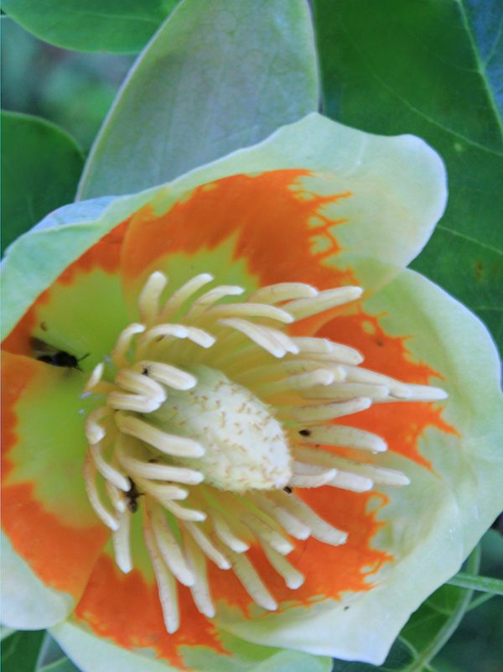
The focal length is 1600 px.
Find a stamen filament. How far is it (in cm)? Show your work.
Location: (163, 580)
Edges: (146, 512), (175, 632)
Apparent size = √((175 − 146)² + (632 − 512)²) = 123 px
True size ≈ 1.5 cm
Depth = focal length × true size ÷ apparent size = 1600 × 1.5 ÷ 123 = 19.5 cm
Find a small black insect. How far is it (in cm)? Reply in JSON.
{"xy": [55, 355], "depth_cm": 19.0}
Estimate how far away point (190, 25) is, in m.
0.200
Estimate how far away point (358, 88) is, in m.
0.216
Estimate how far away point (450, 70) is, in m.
0.217
